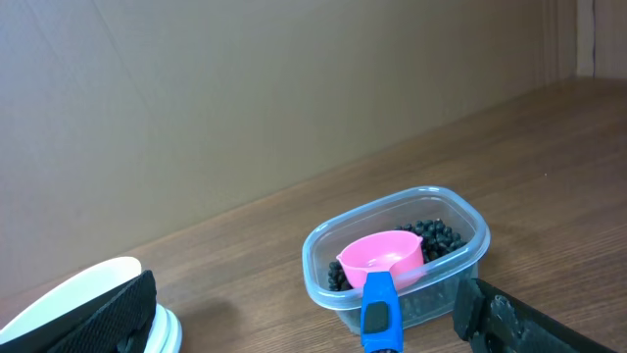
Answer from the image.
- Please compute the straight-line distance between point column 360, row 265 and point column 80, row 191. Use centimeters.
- My estimate is 58.5 cm.
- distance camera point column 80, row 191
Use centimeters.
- Approximately 60.9 cm.
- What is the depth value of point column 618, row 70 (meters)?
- Depth: 0.529 m.
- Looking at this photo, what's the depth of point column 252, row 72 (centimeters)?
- Depth: 55.0 cm.
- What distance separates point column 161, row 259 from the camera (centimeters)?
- Somewhere near 57.6 cm.
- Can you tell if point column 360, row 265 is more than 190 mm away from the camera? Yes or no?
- Yes
